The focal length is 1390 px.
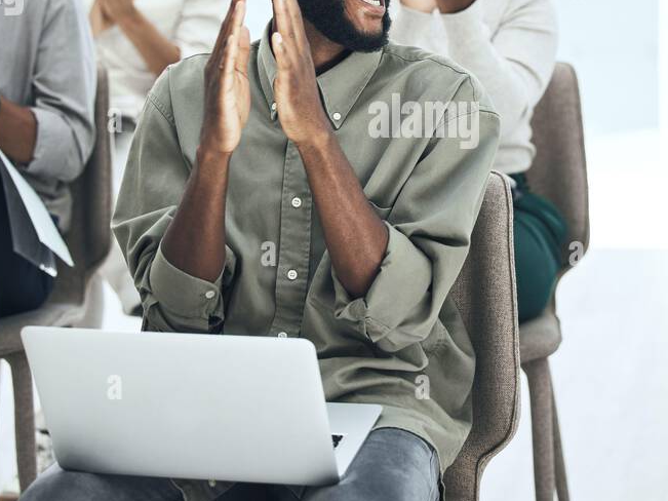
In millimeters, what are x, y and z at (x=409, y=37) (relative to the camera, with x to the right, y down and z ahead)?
(134, -376, 2447)

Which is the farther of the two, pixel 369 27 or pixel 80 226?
pixel 80 226

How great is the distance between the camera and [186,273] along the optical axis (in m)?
1.60

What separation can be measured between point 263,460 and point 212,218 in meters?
0.30

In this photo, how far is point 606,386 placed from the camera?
3.52m

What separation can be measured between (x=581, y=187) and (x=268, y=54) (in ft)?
2.98

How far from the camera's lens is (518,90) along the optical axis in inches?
94.6

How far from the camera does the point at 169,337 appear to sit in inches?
53.7

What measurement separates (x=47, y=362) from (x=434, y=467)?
0.43 m

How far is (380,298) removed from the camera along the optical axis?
1.55m

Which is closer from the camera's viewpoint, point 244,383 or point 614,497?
point 244,383

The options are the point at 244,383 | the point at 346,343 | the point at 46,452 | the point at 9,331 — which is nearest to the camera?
the point at 244,383

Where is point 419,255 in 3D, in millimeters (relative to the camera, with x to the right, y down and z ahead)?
(96, 5, 1569)

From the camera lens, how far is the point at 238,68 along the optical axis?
5.10 feet

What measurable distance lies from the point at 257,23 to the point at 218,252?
4.58m

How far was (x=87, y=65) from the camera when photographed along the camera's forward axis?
8.50ft

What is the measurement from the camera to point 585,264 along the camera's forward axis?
16.5 ft

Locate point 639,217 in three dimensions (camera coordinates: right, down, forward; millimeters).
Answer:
(1244, -134, 5613)

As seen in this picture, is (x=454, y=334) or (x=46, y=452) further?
(x=46, y=452)

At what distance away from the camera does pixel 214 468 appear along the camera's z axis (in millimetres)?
1445

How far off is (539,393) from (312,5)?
815 millimetres

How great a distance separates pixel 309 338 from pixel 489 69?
35.3 inches

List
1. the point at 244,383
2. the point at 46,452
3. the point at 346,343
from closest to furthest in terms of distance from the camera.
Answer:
the point at 244,383
the point at 346,343
the point at 46,452
